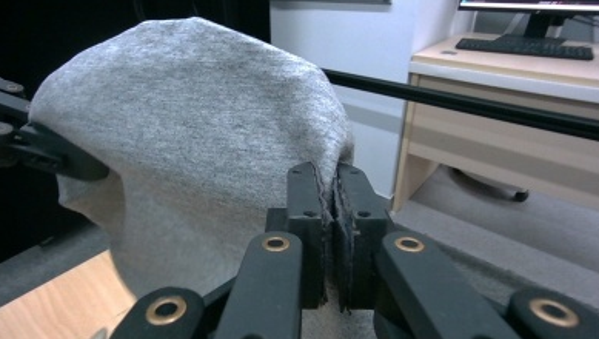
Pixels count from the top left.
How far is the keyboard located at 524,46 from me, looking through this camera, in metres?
1.262 m
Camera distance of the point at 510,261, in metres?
1.324 m
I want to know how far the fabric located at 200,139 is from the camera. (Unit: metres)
0.121 m
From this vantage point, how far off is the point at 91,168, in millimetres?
175 mm
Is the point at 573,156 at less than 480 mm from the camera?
Nope
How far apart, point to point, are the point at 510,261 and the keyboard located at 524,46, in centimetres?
82.6 cm
